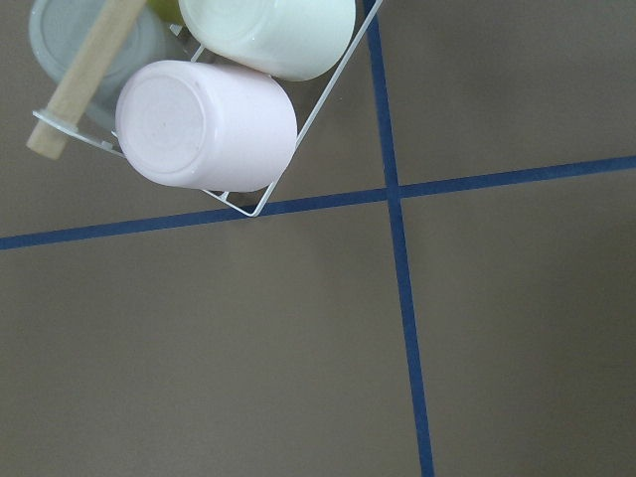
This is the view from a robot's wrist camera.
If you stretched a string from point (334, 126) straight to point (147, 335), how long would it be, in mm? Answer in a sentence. As the crow flies, point (334, 126) to point (147, 335) is 227mm.
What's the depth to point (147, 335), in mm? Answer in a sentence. The depth at point (147, 335) is 379mm.
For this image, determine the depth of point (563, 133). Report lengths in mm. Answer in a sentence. Point (563, 133) appears at a camera distance of 354mm.
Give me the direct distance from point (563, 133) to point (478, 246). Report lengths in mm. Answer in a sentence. Taking depth into account, point (563, 133) and point (478, 246) are 108mm apart.
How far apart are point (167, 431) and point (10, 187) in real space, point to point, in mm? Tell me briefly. Straight-line distance, point (167, 431) to point (10, 187): 242mm.
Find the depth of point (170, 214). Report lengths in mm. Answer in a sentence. From the viewpoint of this photo, point (170, 214) is 376mm away.
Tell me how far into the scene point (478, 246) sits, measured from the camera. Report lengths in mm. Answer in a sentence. Looking through the camera, point (478, 246) is about 359mm away.
